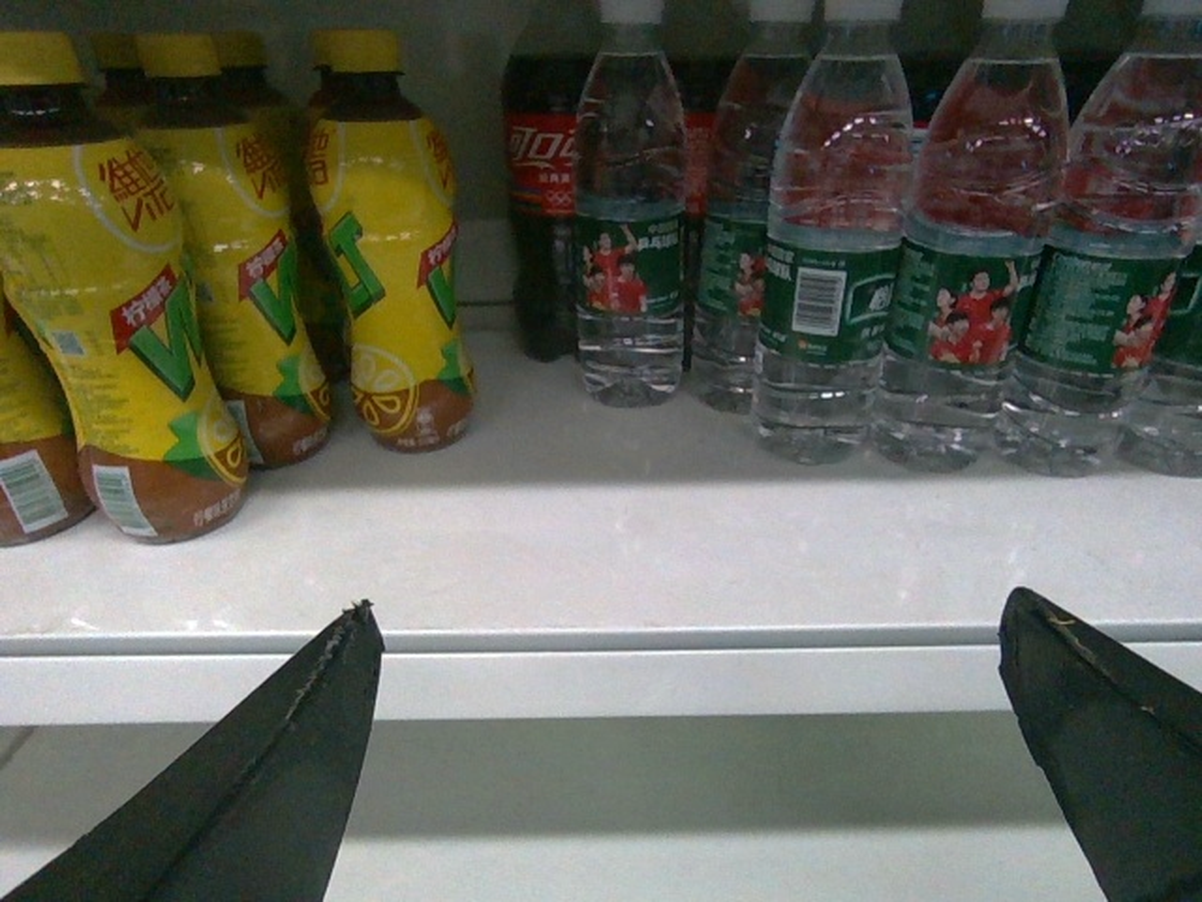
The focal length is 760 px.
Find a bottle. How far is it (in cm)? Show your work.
Position in the image: (840, 170)
Endpoints: (768, 220), (900, 238)
Apparent size = sqrt((900 - 768)^2 + (238 - 220)^2) = 133 px
Physical size ≈ 6.1 cm
Depth = focal length * physical size / apparent size = 760 * 6.1 / 133 = 34.9 cm
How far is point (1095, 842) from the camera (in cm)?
8.5
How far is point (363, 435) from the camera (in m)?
0.432
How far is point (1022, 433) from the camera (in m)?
0.389
